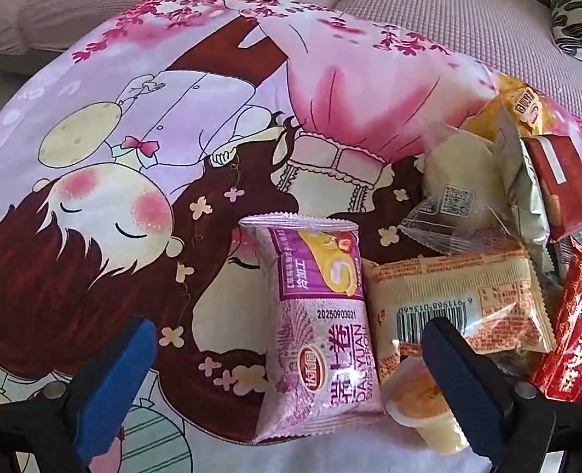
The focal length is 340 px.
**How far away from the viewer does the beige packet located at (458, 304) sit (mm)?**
around 132 mm

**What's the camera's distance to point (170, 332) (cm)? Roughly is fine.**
around 16 cm

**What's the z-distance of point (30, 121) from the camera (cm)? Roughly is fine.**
around 20 cm

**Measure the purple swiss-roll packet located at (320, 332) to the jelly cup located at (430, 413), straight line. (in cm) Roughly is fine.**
around 6 cm

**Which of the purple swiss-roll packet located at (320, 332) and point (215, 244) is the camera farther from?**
point (215, 244)

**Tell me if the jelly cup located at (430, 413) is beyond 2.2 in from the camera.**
yes

